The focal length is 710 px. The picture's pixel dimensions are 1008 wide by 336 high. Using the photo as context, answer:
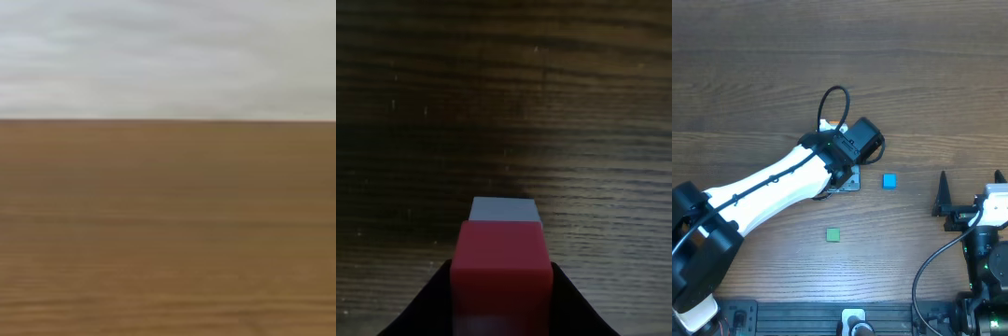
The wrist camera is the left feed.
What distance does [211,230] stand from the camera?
1.651 ft

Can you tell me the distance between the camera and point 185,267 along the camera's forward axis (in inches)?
18.03

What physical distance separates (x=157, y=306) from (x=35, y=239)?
9.7cm

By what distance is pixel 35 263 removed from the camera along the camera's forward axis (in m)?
0.439

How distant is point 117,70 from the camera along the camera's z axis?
0.636 meters

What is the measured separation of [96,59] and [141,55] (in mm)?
38

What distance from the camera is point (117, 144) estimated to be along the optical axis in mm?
611

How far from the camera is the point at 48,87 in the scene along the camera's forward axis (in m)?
0.629

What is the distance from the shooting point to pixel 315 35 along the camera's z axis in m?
0.660

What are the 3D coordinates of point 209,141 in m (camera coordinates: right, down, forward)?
(0.031, -0.021, 0.635)

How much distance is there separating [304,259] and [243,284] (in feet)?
0.182

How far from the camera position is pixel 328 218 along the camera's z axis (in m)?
0.539

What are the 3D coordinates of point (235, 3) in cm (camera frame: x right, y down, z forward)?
(4.8, -13.1, 63.1)

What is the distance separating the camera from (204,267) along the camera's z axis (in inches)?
18.15

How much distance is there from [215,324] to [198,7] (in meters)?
0.304

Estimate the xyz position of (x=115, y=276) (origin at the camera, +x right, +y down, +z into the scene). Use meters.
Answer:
(-0.031, 0.066, 0.439)
